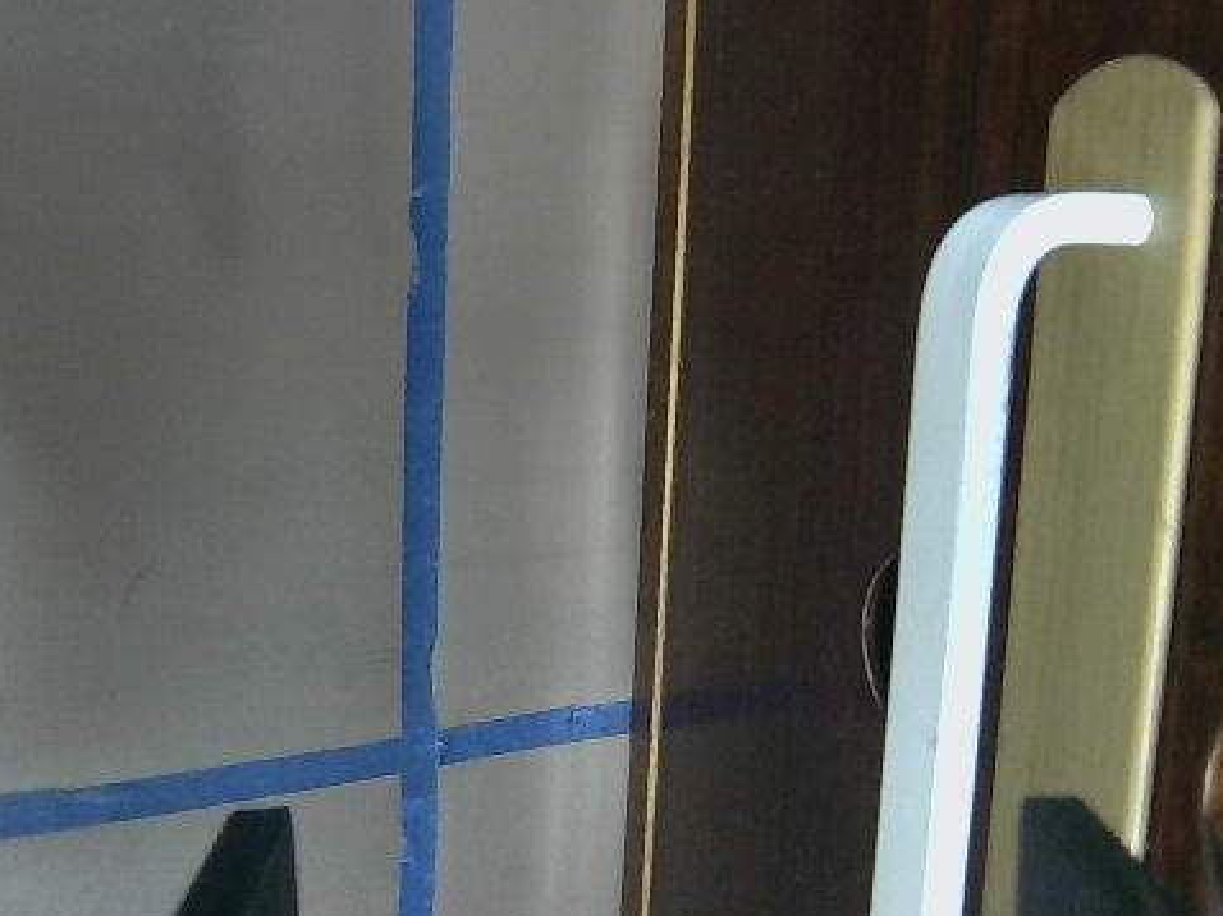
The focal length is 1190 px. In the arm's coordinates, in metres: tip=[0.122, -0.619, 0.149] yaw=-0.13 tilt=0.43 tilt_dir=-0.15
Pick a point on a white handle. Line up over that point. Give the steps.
White handle: at (1001, 239)
Going straight down, the gripper lands at: (353, 567)
Error right in the image ~ 0.054 m
Error up in the image ~ 0.078 m
Image right, in the arm's axes = (cos(yaw), sin(yaw)) = (cos(-0.13), sin(-0.13)) = (0.992, -0.130)
Image up, in the arm's axes = (-sin(yaw), cos(yaw)) = (0.130, 0.992)
Move = error right * image right + error up * image up = 0.054 * (0.992, -0.130) + 0.078 * (0.130, 0.992) = (0.064, 0.070) m
Goal = tip + move = (0.122, -0.619) + (0.064, 0.070) = (0.186, -0.549) m
Distance to move = sqrt(0.064**2 + 0.070**2) = 0.095 m
Already lined up (within 0.02 m)? 0.095 >= 0.02, so no
